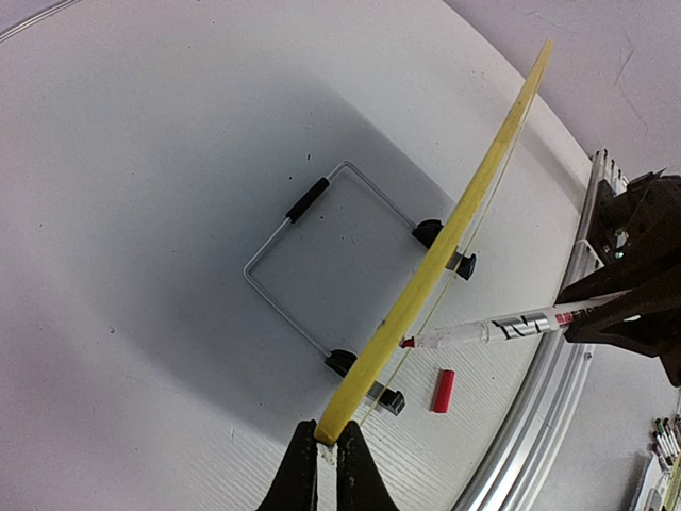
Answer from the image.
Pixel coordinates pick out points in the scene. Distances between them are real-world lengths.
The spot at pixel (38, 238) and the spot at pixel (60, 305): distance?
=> 2.3 inches
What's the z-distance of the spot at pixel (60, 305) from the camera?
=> 8.7 inches
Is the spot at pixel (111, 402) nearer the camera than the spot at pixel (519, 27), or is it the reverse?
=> the spot at pixel (111, 402)
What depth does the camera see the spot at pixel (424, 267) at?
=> 3.5 inches
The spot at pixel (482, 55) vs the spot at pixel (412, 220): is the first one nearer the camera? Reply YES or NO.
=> NO
